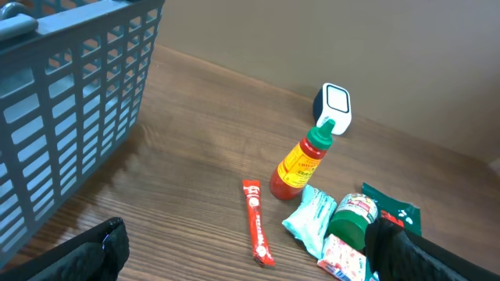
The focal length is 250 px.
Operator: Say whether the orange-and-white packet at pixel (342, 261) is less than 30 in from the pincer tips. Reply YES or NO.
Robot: YES.
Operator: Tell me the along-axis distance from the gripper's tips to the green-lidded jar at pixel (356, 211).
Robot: 27.5 cm.
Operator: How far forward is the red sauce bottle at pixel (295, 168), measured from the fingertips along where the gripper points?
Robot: 30.0 cm.
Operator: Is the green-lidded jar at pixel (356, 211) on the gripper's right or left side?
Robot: Right.
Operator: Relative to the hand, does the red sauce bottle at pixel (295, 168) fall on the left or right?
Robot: Right.
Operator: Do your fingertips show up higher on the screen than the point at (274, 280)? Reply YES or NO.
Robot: YES.
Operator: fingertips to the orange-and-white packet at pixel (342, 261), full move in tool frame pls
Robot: 14.8 cm to the right / 28.1 cm down / 20.8 cm forward.
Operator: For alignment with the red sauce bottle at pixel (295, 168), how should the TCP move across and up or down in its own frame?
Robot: 7.7 cm to the right / 16.2 cm down.
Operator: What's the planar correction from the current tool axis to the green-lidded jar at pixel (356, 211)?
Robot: 18.7 cm to the right / 23.6 cm down.
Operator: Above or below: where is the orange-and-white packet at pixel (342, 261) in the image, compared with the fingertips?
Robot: Below.
